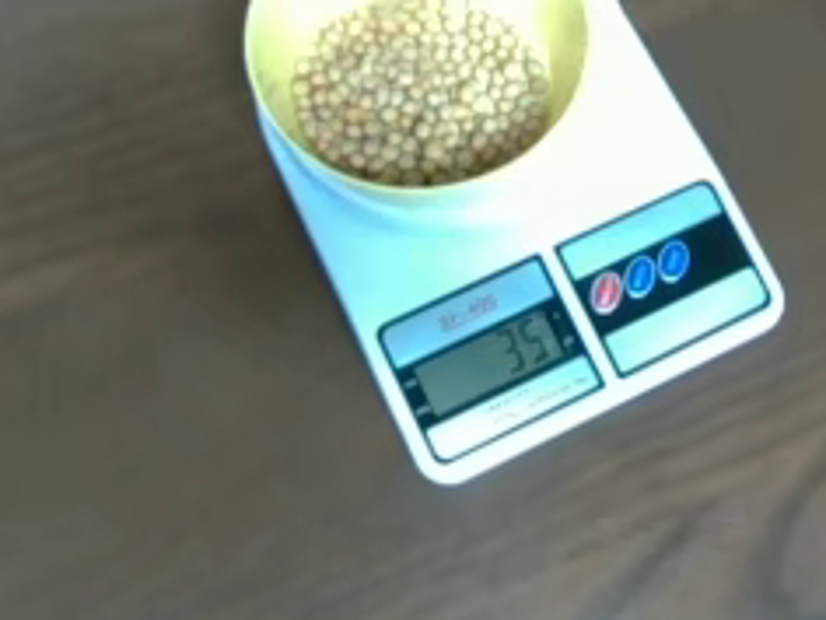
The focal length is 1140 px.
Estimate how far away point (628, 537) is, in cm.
41.2
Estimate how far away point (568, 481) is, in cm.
41.7
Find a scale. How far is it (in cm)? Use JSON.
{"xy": [540, 288], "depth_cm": 42.3}
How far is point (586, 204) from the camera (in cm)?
43.3
